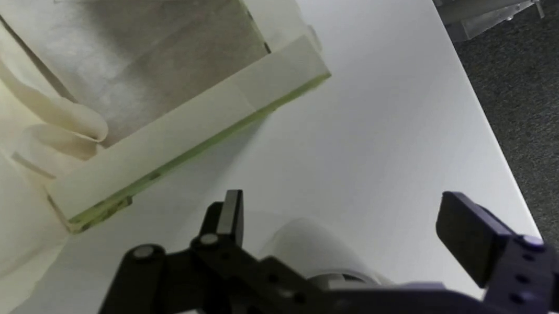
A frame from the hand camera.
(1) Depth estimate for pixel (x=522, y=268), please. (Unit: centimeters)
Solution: The camera is 10.1 cm from pixel (x=522, y=268).
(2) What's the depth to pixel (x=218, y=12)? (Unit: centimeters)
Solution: It's roughly 21.1 cm from the lens.
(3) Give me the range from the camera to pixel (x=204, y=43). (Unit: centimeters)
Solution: Maybe 21.3 cm.
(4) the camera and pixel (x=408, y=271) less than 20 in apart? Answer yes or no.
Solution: yes
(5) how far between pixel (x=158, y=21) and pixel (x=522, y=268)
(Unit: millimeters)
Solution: Close to 199 mm.
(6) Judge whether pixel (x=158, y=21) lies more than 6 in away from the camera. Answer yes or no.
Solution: yes
